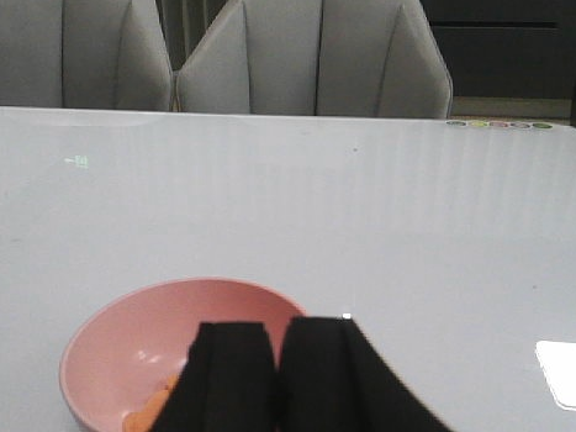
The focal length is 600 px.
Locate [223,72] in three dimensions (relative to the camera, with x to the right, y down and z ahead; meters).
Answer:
(-0.118, -0.265, 1.103)

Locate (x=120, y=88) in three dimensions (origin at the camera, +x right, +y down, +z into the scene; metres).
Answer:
(-0.318, -0.242, 1.134)

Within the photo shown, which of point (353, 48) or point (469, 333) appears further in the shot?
point (353, 48)

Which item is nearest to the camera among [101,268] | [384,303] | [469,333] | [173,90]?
[469,333]

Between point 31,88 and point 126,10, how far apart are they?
24.6 centimetres

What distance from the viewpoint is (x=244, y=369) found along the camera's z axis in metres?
0.099

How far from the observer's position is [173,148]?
0.758 meters

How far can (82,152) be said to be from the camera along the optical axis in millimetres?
748

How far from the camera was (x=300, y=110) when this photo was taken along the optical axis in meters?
1.163

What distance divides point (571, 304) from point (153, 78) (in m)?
0.814

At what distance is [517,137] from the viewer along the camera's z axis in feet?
2.633

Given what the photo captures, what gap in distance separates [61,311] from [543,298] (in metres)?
0.368

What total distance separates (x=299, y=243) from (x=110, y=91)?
74.9cm

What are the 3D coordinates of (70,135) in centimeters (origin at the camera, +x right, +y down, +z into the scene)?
(-29.2, -10.9, 80.4)

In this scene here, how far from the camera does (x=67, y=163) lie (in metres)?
0.714

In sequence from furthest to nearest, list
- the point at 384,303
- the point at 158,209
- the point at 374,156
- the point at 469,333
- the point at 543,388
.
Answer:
the point at 374,156
the point at 158,209
the point at 384,303
the point at 469,333
the point at 543,388

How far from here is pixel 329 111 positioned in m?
1.158

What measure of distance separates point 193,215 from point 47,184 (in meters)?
0.185

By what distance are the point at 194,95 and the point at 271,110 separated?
15.9cm

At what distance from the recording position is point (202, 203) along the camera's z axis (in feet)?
2.033

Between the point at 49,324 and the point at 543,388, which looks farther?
the point at 49,324

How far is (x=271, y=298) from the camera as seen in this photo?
383 mm
